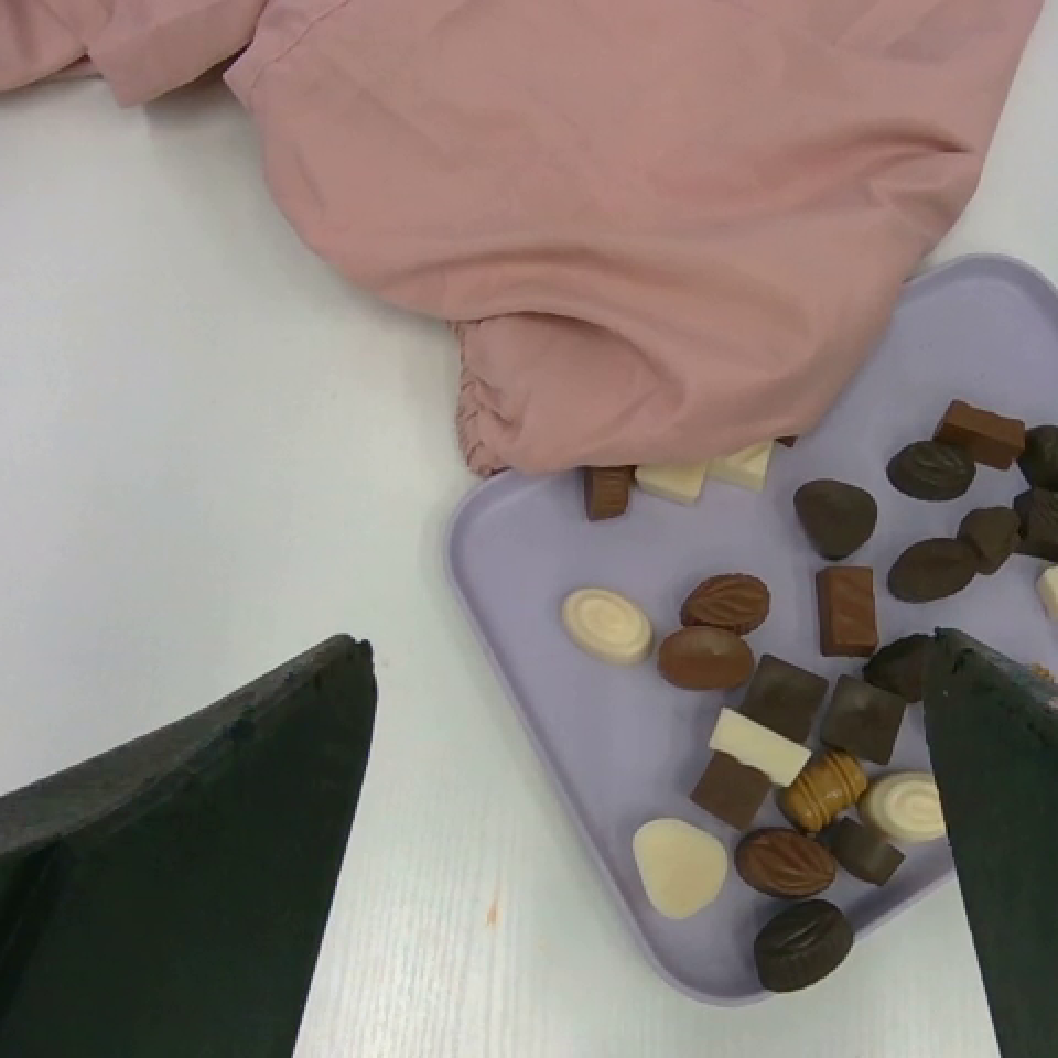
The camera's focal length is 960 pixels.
Not the length, the width: how wide is the chocolate at pixel (803, 942)? Answer in a sentence. It's about 3.4 cm across.
how far is the chocolate at pixel (803, 942) from the lilac tray at pixel (990, 342) in real life
Tell me briefly. ~27.7 cm
